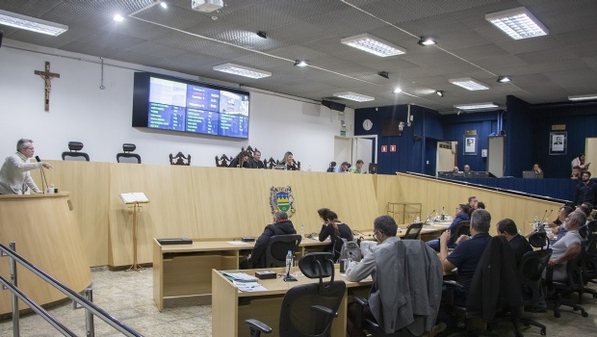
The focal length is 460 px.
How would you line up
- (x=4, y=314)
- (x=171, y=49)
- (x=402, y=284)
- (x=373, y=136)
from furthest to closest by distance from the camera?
(x=373, y=136) → (x=171, y=49) → (x=4, y=314) → (x=402, y=284)

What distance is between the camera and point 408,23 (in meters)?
7.15

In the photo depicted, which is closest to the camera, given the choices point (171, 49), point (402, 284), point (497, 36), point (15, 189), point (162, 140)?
point (402, 284)

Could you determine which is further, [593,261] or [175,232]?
[175,232]

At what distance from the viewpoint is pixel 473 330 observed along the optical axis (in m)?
4.58

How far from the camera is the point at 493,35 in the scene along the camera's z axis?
298 inches

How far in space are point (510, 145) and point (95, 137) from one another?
452 inches

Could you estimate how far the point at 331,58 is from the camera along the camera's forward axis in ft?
31.0

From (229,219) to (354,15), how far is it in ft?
13.7

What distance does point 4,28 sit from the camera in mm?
8102

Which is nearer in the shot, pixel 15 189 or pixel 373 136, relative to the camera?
pixel 15 189

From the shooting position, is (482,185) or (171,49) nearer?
(171,49)

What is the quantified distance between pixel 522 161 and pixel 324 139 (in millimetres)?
6377

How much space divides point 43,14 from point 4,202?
3663 mm

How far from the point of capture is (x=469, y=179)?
12594mm

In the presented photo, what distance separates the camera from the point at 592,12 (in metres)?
6.48

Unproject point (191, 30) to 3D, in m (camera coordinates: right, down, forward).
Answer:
(-1.85, -2.38, 7.89)

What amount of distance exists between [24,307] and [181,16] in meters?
4.63

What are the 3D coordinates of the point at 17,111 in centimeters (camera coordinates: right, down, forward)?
(-548, -112, 892)

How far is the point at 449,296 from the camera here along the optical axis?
441 cm

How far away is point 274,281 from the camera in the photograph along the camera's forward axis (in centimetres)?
411

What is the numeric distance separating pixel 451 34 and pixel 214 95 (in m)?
6.27

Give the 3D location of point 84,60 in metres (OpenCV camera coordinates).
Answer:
(-4.57, -2.31, 9.76)
